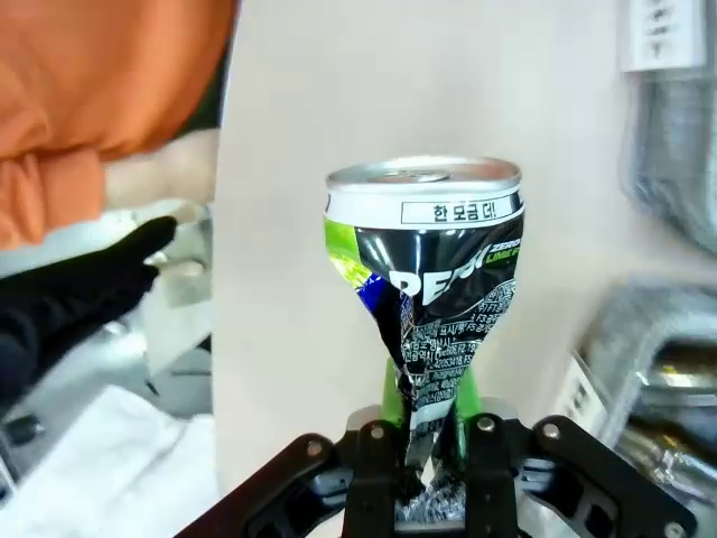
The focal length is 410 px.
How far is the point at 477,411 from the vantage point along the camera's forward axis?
0.353 ft

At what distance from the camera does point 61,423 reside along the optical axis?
2165mm

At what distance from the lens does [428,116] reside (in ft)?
0.86

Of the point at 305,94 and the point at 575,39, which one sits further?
the point at 305,94

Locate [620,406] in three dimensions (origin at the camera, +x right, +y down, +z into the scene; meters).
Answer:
(0.150, 0.075, 0.191)

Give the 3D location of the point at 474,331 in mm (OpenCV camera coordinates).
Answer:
(29, 14, 98)

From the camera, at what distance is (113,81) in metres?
0.25

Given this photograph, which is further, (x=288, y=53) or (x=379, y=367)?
(x=379, y=367)

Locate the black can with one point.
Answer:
[433,291]

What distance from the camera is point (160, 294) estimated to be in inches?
58.20

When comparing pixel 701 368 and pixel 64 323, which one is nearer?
pixel 701 368

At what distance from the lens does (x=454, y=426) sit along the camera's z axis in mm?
110

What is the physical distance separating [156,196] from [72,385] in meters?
2.30

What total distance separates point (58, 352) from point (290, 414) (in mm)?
818

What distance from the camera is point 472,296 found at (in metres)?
0.09

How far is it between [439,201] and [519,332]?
0.24 m

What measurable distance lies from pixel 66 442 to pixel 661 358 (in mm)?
691

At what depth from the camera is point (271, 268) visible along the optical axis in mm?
336
